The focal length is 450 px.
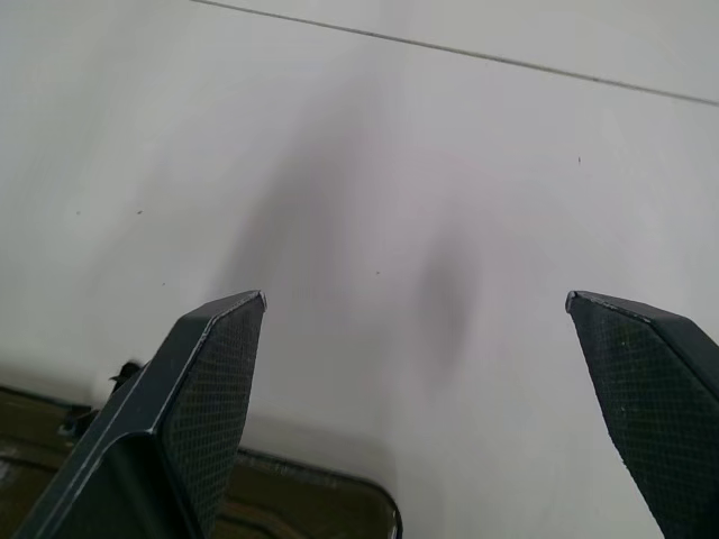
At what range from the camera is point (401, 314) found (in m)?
0.171

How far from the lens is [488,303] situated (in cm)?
17.1

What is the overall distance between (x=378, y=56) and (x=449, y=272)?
0.119 meters

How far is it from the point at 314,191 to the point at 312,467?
4.30 inches

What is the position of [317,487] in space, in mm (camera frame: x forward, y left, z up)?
(144, 12, -71)

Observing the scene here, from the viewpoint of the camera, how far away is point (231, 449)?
7.7 centimetres

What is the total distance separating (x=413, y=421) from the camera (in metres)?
0.155

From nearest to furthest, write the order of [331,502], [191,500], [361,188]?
[191,500] → [331,502] → [361,188]

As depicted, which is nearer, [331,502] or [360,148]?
[331,502]

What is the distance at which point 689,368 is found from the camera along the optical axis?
2.52 inches

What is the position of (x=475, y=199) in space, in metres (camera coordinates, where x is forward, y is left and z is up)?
(0.190, -0.052, 0.030)

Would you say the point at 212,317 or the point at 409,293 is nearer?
the point at 212,317

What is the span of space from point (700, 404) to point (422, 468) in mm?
101

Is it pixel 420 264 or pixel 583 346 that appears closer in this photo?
pixel 583 346

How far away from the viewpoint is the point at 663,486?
0.069 meters

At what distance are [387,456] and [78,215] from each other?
15.8cm

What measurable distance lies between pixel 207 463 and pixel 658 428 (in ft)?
0.233

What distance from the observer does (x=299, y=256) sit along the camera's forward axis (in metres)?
0.181

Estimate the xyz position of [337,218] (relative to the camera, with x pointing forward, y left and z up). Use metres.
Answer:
(0.187, 0.007, 0.021)

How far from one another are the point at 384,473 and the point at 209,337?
0.331 ft

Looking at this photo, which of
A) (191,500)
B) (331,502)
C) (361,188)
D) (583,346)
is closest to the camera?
(191,500)

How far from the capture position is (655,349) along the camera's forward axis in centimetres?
7.1

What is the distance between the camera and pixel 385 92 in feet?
0.697
